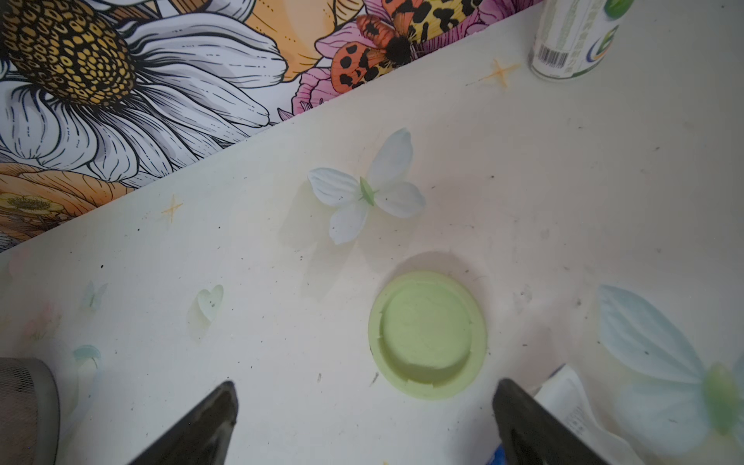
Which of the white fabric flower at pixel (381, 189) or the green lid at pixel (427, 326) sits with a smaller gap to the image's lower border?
The green lid.
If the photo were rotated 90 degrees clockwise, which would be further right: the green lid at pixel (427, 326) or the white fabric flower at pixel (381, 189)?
The white fabric flower.
